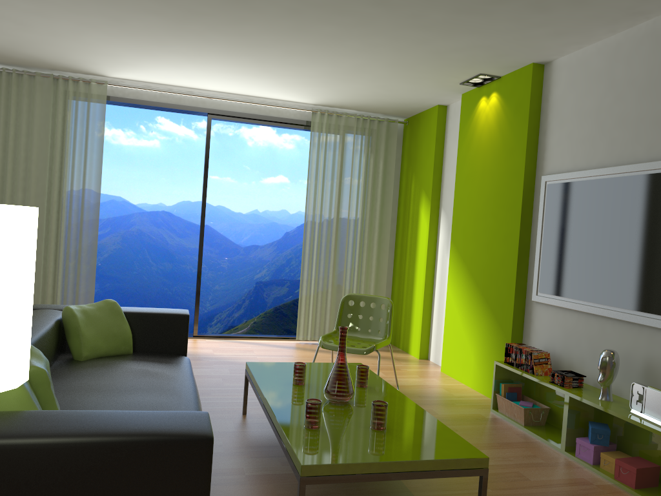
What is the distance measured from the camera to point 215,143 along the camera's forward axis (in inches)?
481

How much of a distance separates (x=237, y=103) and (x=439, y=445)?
469cm

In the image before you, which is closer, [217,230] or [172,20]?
[172,20]

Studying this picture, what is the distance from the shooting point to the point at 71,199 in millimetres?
5690

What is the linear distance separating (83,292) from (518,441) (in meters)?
4.31

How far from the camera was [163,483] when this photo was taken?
1.63m

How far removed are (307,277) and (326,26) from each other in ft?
10.1

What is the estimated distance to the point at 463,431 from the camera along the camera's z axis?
12.3ft

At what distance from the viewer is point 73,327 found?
3.40m

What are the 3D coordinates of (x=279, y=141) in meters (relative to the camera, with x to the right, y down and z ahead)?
(-1.12, -2.31, 12.45)

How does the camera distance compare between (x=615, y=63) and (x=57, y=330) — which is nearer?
(x=57, y=330)

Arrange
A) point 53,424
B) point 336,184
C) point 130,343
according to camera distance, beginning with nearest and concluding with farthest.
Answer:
point 53,424, point 130,343, point 336,184

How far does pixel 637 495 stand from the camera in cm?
292

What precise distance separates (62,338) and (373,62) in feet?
10.1

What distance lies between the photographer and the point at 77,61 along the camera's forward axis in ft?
17.1

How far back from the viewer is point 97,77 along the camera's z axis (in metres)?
5.75

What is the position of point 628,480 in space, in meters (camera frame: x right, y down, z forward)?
(1.57, 1.22, 3.01)

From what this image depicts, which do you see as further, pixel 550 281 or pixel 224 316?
pixel 224 316

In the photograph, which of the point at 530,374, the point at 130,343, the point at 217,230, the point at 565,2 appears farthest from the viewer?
the point at 217,230

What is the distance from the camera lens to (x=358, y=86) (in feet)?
17.7

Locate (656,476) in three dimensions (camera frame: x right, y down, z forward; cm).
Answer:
(172, 121, 302)

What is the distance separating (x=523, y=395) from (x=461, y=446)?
195 cm

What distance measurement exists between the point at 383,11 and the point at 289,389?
2.36 meters
